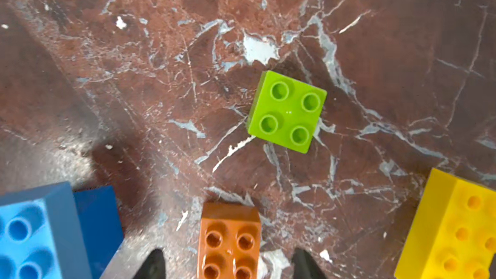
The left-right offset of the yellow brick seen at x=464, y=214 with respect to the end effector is 0.121 m right.
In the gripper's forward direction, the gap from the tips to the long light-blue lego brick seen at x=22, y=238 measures 0.010 m.
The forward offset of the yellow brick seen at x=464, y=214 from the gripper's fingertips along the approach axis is 0.045 m.
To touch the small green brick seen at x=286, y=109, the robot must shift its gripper 0.028 m right, 0.019 m up and 0.064 m forward.
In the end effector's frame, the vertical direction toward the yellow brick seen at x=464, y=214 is down.
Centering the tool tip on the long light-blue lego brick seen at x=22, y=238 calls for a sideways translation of 0.076 m left.
